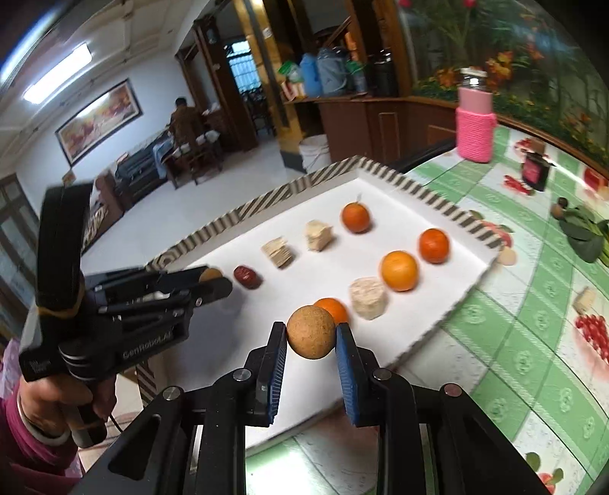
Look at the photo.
Operator: Compared with the tan longan located at (x=311, y=331), is the point at (x=139, y=175) closer to the camera?
Robot: nope
Operator: The point at (x=208, y=128): more than 1 metre from the lens or not?
Robot: yep
Operator: I'd like the distance from the camera to the point at (x=417, y=166).
Robot: Its depth is about 0.341 metres.
Operator: What's the distance from my viewpoint to the point at (x=238, y=360)?
Robot: Maybe 0.177 metres.
